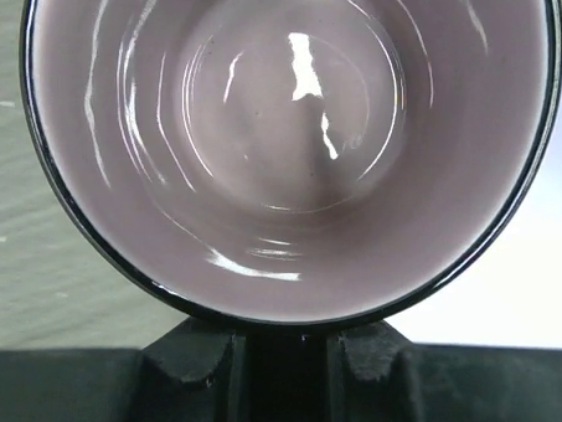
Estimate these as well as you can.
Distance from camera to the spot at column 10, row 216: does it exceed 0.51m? No.
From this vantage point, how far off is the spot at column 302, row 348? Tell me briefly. 0.10m.
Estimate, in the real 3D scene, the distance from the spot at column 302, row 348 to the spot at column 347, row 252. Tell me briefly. approx 0.02m
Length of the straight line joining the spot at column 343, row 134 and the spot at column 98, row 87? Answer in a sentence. The distance is about 0.06m.
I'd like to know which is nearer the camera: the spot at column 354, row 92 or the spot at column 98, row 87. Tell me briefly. The spot at column 98, row 87, I think.
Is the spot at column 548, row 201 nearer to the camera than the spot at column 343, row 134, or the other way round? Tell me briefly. the spot at column 343, row 134
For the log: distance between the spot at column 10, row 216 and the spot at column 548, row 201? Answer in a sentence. They're about 0.28m apart.
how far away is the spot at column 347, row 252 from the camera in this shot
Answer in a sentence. I'd estimate 0.10m.
